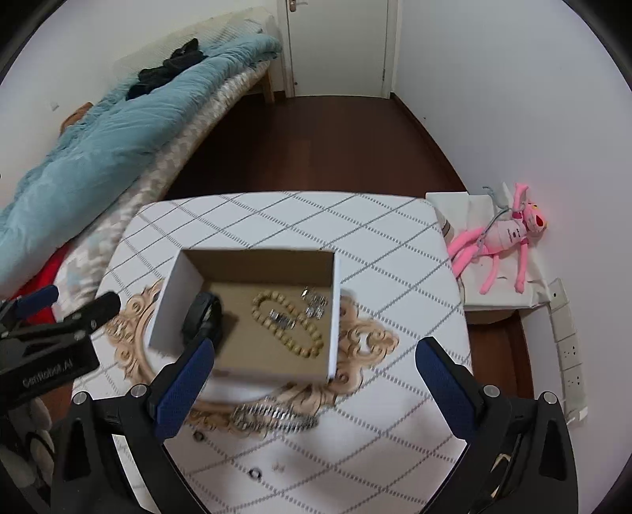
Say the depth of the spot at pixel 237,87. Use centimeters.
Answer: 89.8 centimeters.
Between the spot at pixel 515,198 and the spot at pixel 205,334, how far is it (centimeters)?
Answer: Roughly 83.1 centimeters.
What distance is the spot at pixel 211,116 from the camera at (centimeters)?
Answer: About 71.2 centimeters.
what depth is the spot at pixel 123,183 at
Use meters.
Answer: Estimated at 0.394 meters.
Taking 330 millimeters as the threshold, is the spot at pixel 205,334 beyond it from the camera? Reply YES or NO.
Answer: NO
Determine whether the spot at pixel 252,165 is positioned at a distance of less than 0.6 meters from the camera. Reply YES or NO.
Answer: NO
